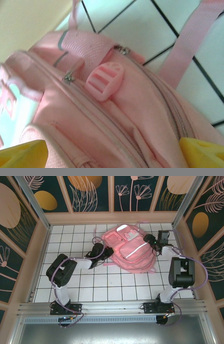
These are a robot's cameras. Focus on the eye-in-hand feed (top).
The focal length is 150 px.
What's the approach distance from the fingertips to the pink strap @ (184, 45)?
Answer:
11 cm
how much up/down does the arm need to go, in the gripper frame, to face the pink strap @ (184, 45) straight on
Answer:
4 cm up
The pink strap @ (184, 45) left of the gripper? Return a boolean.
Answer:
false
